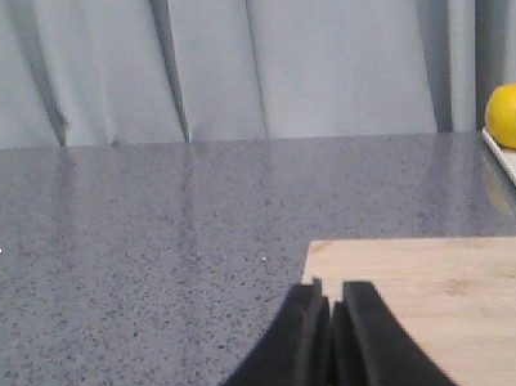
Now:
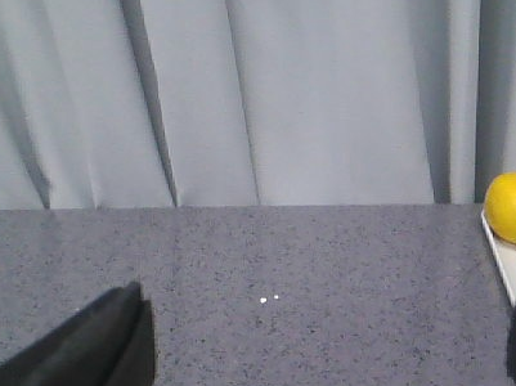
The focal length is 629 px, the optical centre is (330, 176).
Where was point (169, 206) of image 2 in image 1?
[180, 140]
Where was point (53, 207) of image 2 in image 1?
[68, 145]
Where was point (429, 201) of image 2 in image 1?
[431, 130]
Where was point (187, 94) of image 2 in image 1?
[197, 24]
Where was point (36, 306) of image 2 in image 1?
[53, 201]
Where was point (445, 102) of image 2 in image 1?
[444, 29]
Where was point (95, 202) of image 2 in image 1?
[109, 138]
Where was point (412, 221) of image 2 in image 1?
[416, 142]
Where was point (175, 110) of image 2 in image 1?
[186, 40]
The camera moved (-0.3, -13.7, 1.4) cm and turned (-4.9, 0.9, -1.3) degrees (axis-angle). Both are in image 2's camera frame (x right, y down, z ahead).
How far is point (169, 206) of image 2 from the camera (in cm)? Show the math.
In image 1: (180, 140)
Lens distortion: small
Without the rotation = (180, 140) rotated by (4.9, -0.9, 1.3) degrees = (170, 82)
Disparity in y = 82 - 206 = -124 px
Pixels from centre = 82 - 176 = -94 px
Depth = (focal length * move down - pixels from centre * move ahead) / disparity = (629 * (-13.7) - (-94) * 1.4) / (-124) = (-8617.3 - (-131.6)) / (-124) = -8485.7 / (-124) = 68.4 cm
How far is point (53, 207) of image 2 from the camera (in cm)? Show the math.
In image 1: (68, 145)
Lens distortion: small
Without the rotation = (68, 145) rotated by (4.9, -0.9, 1.3) degrees = (55, 84)
Disparity in y = 84 - 207 = -123 px
Pixels from centre = 84 - 176 = -92 px
Depth = (focal length * move down - pixels from centre * move ahead) / disparity = (629 * (-13.7) - (-92) * 1.4) / (-123) = (-8617.3 - (-128.8)) / (-123) = -8488.5 / (-123) = 69.0 cm
